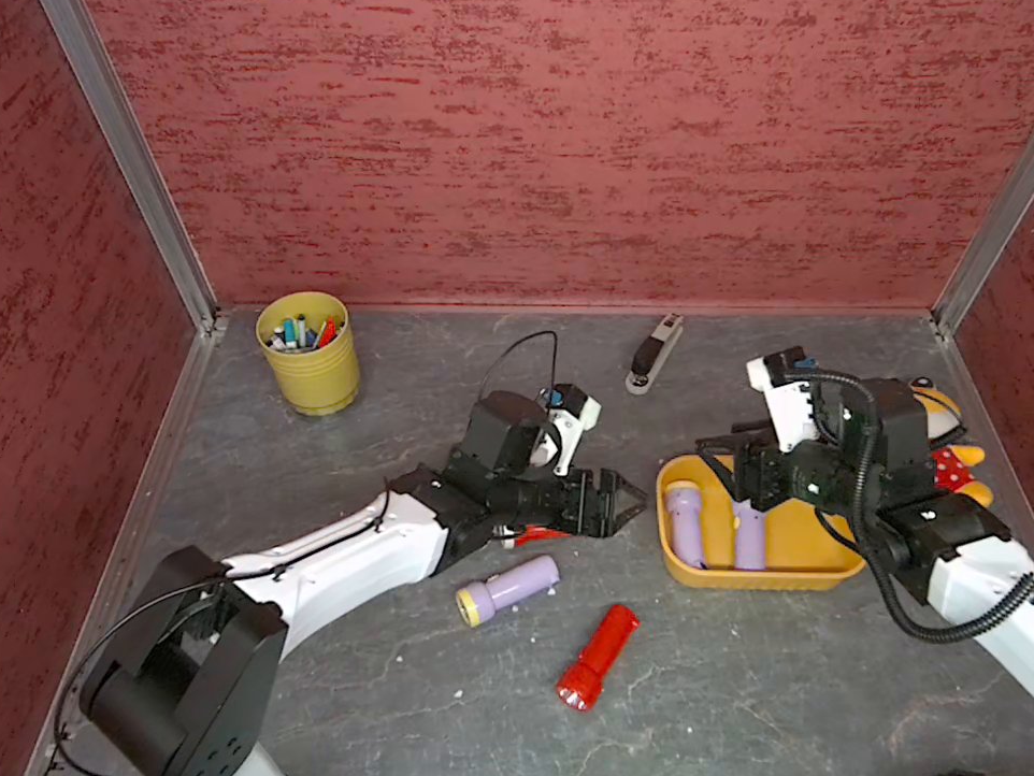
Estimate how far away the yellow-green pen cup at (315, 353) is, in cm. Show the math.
Edges: (285, 293), (345, 413)
True size ≈ 17.8 cm
Apparent size = sqrt((345 - 285)^2 + (413 - 293)^2) = 134 px
Focal length ≈ 780 px
Depth = focal length * true size / apparent size = 780 * 17.8 / 134 = 103.6 cm
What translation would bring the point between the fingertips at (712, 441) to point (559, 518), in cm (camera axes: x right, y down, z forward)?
-16.1, 7.3, -4.8
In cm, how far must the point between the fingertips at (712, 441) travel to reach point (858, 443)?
21.1
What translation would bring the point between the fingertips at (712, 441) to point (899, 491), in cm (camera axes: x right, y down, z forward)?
10.9, 2.7, -19.1
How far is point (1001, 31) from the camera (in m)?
0.919
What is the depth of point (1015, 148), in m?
1.045
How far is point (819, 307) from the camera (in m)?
1.265
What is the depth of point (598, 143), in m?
1.024
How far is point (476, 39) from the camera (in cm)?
91.5
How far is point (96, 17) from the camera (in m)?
0.909
